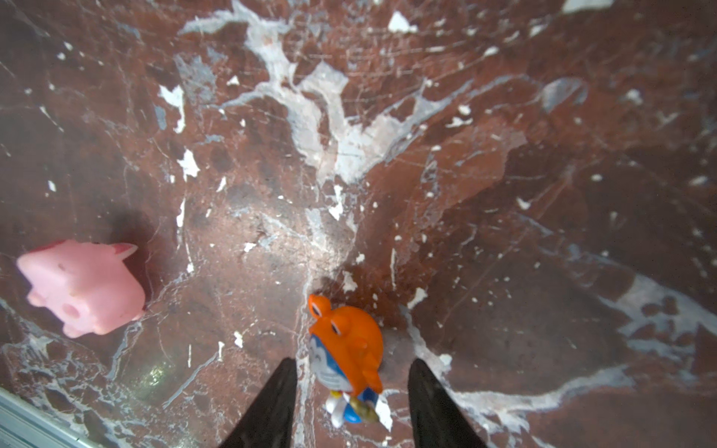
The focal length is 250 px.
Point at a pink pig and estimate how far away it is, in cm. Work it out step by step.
Pixel: (86, 286)
Endpoints: (74, 241), (89, 332)
Apparent size = sqrt((89 - 74)^2 + (332 - 241)^2) = 92 px
Real size: about 3.9 cm
Distance = focal length * real size / apparent size = 250 * 3.9 / 92 = 10.6 cm
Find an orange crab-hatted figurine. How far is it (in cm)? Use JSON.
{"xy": [347, 341], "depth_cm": 9.0}
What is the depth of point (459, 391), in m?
0.11
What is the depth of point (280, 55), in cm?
8.8
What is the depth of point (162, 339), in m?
0.14
